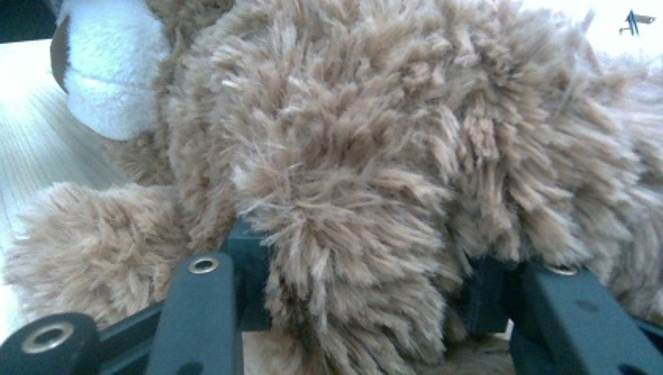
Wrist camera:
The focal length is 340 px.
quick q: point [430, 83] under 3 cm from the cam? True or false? false
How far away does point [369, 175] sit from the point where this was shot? 7.0 cm
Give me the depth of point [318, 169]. 7.3 cm
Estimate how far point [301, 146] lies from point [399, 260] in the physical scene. 3.1 cm
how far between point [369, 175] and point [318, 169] 1.1 cm
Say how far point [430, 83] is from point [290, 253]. 4.6 cm
